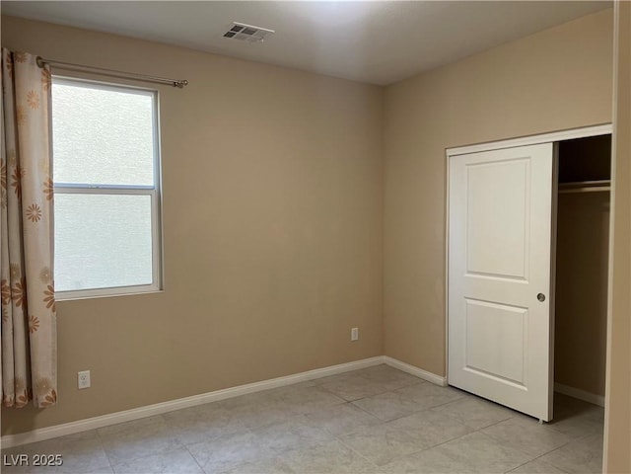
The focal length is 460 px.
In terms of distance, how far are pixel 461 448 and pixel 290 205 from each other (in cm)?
225

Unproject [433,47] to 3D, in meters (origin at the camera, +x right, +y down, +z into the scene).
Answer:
(0.88, -1.41, 3.43)

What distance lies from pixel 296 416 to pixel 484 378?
5.01ft

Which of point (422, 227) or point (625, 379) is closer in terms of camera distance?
point (625, 379)

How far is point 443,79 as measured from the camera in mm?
3887

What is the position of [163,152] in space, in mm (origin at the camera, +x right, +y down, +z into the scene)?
(-1123, -622, 3381)

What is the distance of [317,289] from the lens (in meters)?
4.17

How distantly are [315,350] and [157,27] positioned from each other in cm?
288

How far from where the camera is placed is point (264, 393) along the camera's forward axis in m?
3.83

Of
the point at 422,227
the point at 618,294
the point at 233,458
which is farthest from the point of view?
the point at 422,227

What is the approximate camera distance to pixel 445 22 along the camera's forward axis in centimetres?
296

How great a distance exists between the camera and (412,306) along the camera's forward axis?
427cm

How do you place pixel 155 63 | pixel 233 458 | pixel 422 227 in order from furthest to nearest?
pixel 422 227 → pixel 155 63 → pixel 233 458

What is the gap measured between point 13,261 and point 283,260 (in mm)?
1953

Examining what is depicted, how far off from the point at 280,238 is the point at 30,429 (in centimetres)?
220

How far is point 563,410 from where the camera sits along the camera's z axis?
347 cm

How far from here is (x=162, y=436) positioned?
3076 millimetres

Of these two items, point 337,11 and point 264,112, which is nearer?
point 337,11

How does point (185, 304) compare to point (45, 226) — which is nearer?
point (45, 226)

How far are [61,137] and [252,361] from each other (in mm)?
2220

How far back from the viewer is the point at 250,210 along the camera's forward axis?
3.78 m

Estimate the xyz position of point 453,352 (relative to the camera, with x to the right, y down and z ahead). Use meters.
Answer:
(1.18, 0.98, 3.92)

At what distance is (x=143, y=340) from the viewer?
3352 millimetres
